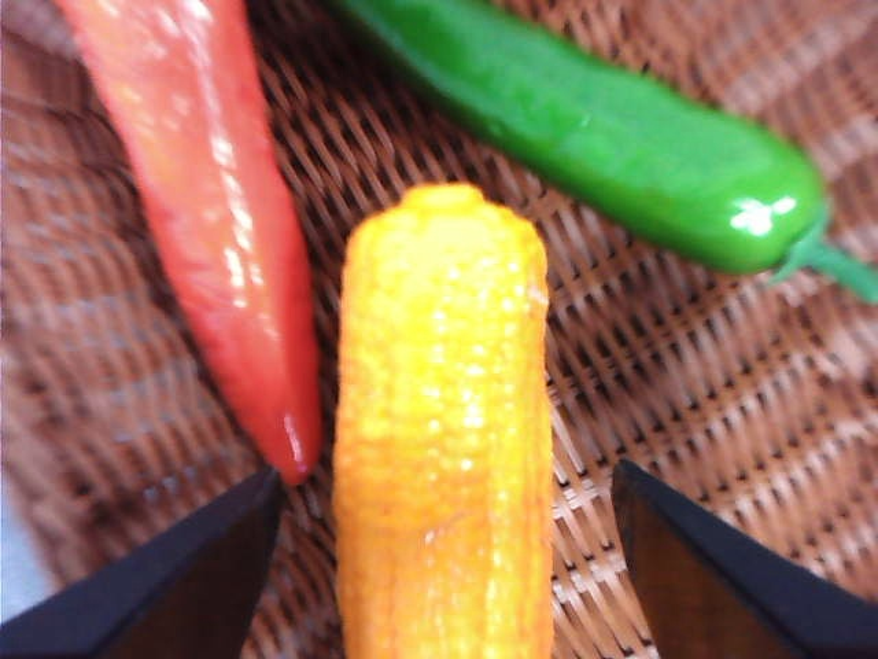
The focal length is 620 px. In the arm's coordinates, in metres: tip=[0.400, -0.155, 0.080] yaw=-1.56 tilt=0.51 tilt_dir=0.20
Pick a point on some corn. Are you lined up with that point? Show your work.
Corn: at (442, 427)
Spot straight below the gripper: (454, 480)
Error right in the picture ≈ -0.001 m
Error up in the picture ≈ 0.010 m
Picture right, in the arm's axes = (cos(yaw), sin(yaw)) = (cos(-1.56), sin(-1.56)) = (0.011, -1.000)
Picture up, in the arm's axes = (-sin(yaw), cos(yaw)) = (1.000, 0.011)
Move = error right × picture right + error up × picture up = -0.001 × (0.011, -1.000) + 0.010 × (1.000, 0.011) = (0.010, 0.001) m
Goal = tip + move = (0.400, -0.155) + (0.010, 0.001) = (0.410, -0.154) m
Distance to move = √(0.010² + 0.001²) = 0.010 m
Lined up (within 0.02 m)? 0.010 < 0.02, so yes
